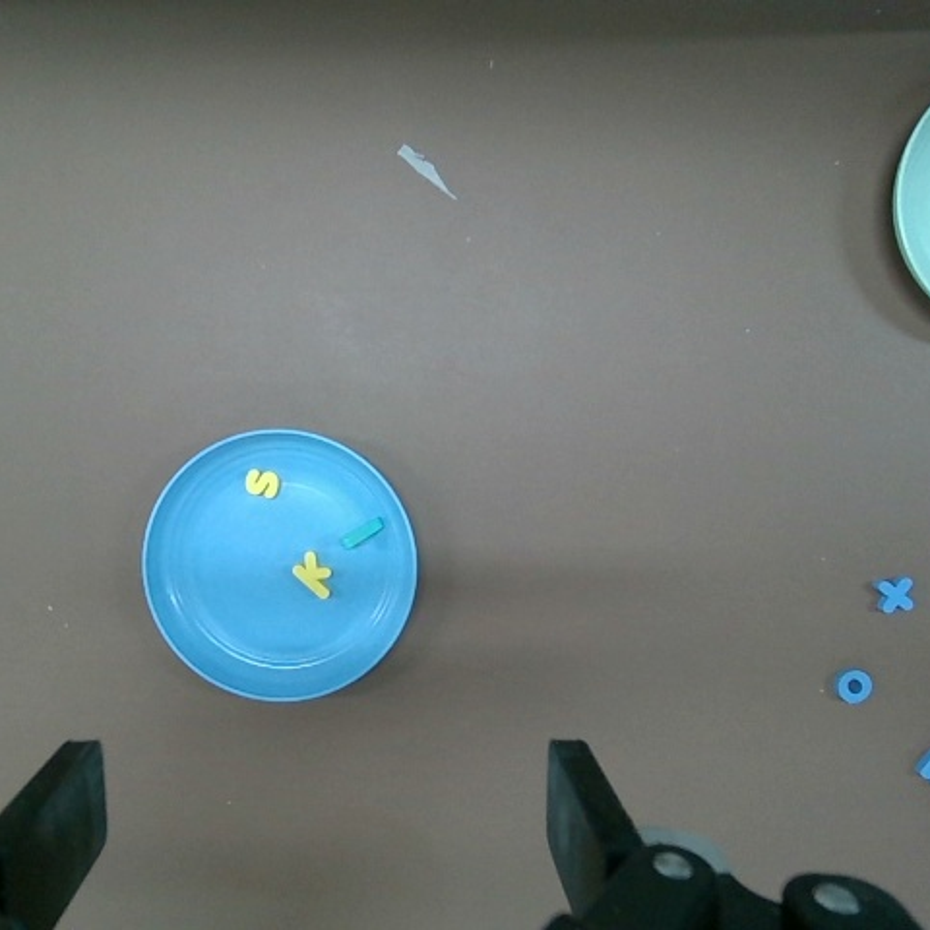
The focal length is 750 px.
I'm curious how wide the blue plate at (247,624) is. [cm] Answer in JSON.
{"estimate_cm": 20}
Give the depth of the blue plate at (247,624) relative to the camera. [cm] Answer in JSON.
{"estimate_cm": 56}
